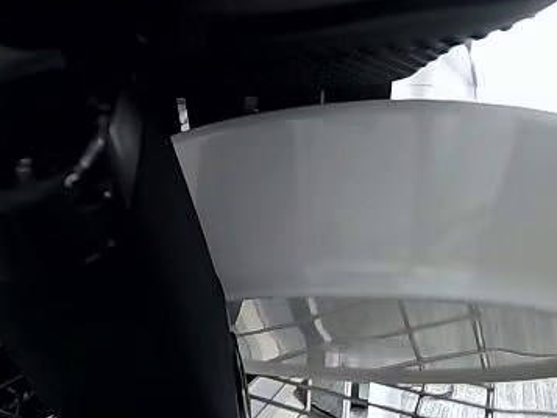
The spot at pixel x=280, y=195 lies at roughly 8.1 cm from the camera.
Relative to the camera, the spot at pixel x=191, y=281 sits at a depth of 6.1 cm.
The spot at pixel x=231, y=354 is at a depth of 7.4 cm.
The image puts the spot at pixel x=209, y=290 at a depth of 6.6 cm.
The distance separating the spot at pixel x=543, y=120 and the spot at pixel x=209, y=290 is roughly 5.2 cm.
From where the picture was taken, the spot at pixel x=230, y=367 is about 7.1 cm away.
